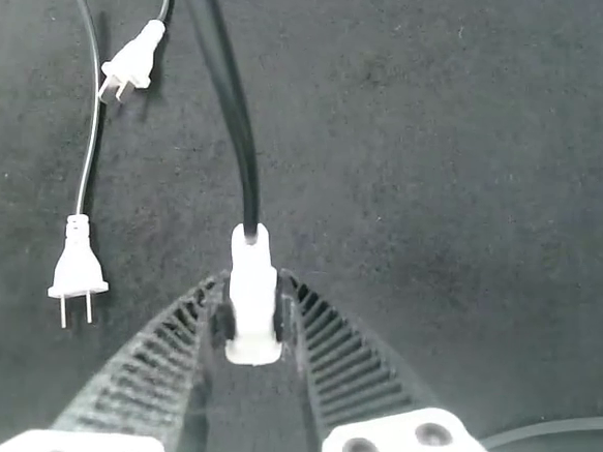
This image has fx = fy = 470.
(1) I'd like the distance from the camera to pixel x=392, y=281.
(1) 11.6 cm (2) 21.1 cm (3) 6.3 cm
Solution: (2)
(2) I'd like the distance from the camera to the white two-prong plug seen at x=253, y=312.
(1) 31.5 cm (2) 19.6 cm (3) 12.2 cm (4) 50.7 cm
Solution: (3)
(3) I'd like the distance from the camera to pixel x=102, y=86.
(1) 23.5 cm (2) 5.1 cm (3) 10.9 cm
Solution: (1)
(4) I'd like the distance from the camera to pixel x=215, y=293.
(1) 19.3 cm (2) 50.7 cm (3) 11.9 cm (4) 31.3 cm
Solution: (3)
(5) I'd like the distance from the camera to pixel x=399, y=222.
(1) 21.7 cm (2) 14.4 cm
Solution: (1)
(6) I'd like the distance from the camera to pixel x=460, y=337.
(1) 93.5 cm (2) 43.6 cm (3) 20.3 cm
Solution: (3)
